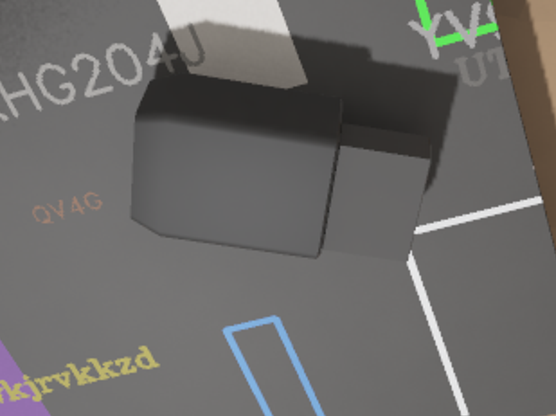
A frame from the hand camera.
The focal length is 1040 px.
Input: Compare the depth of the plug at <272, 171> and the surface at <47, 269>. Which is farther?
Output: The surface at <47, 269>
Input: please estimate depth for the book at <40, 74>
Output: ~21.1cm
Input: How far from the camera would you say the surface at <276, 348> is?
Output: ~24.4cm
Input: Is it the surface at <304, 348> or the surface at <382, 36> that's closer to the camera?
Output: The surface at <382, 36>
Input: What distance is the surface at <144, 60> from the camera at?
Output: ~20.7cm
